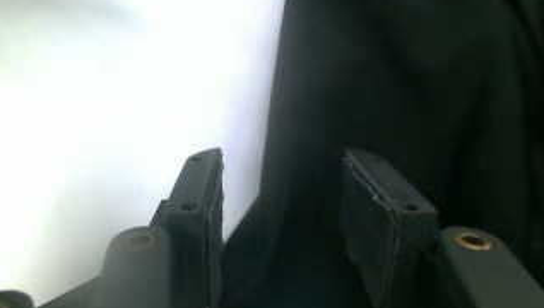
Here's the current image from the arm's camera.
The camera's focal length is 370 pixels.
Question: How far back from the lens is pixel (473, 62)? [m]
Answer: 0.152 metres

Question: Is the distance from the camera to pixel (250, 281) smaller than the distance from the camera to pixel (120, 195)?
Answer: Yes

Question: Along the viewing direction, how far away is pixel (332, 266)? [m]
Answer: 0.104 metres

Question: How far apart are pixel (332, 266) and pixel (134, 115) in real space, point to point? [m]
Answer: 0.092 metres

